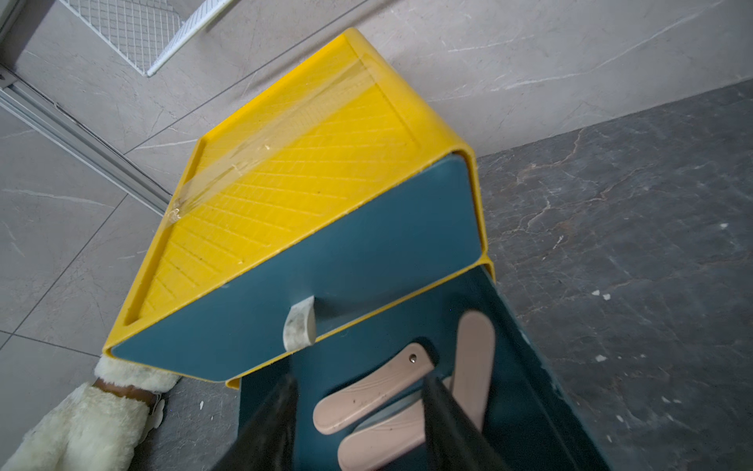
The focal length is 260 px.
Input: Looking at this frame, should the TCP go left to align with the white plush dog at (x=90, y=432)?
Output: yes
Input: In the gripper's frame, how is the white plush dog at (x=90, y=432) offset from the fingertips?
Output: 338 mm to the left, 260 mm down, 125 mm forward
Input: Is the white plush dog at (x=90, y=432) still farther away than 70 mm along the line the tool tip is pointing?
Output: yes
